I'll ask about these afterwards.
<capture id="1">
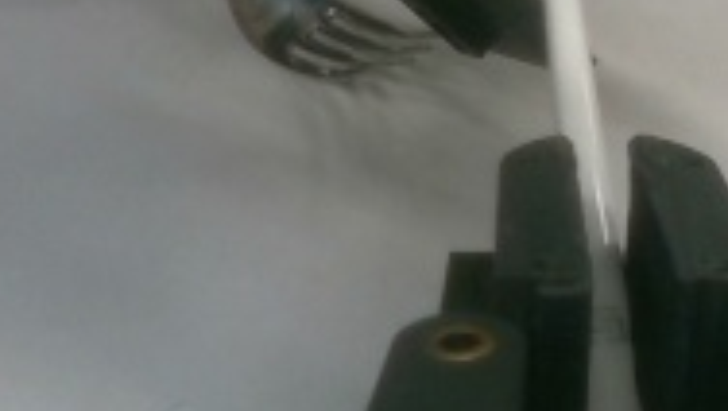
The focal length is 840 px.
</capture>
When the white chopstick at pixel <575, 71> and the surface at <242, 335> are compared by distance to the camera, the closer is the white chopstick at pixel <575, 71>.
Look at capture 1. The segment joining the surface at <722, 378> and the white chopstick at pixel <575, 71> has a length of 2.1 in.
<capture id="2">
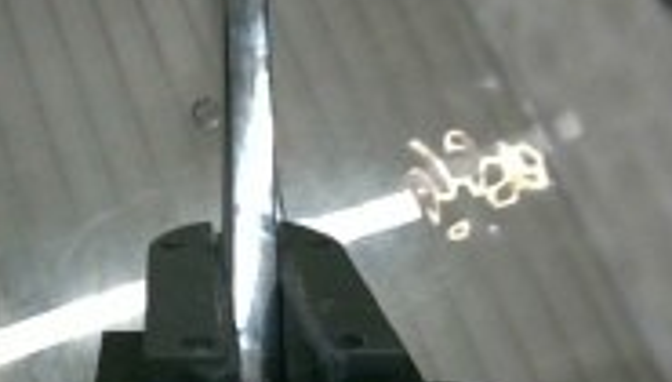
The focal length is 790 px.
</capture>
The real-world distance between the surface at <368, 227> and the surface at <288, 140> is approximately 1.1 in.
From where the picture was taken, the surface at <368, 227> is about 7.2 in away.
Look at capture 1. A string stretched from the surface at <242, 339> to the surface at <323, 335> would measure 0.6 in.
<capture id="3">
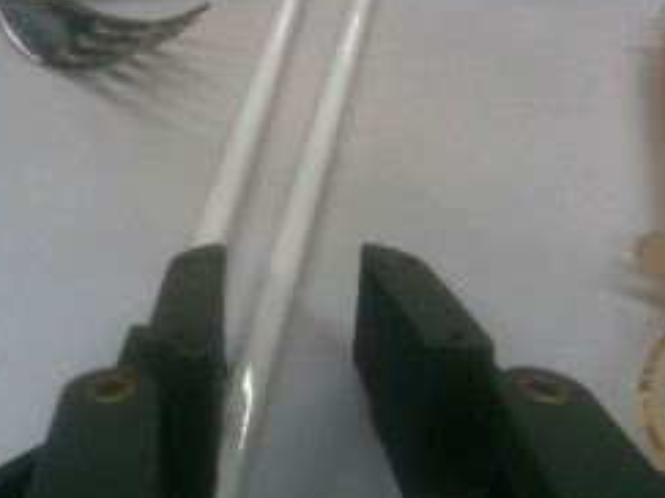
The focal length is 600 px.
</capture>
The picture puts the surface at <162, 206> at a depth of 5.0 in.
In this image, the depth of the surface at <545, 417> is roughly 2.6 in.
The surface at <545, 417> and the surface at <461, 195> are 3.0 in apart.
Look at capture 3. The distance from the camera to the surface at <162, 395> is 2.7 in.
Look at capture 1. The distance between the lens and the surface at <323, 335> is 6.7 in.
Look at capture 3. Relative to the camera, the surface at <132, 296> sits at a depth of 4.5 in.
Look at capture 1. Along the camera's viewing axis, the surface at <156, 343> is 6.8 in out.
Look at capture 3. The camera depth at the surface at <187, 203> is 5.1 in.
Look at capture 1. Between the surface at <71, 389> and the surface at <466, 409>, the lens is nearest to the surface at <466, 409>.
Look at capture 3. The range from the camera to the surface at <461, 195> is 5.4 in.
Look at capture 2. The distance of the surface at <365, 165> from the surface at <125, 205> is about 2.2 in.
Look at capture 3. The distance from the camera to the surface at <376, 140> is 5.7 in.
